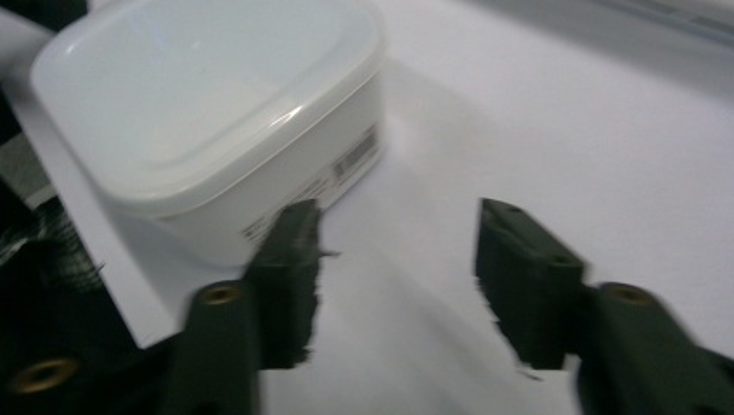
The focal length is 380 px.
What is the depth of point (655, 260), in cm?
14.6
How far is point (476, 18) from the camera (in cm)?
23.4
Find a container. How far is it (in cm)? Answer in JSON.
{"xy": [241, 151], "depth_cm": 11.7}
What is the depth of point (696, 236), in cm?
14.8
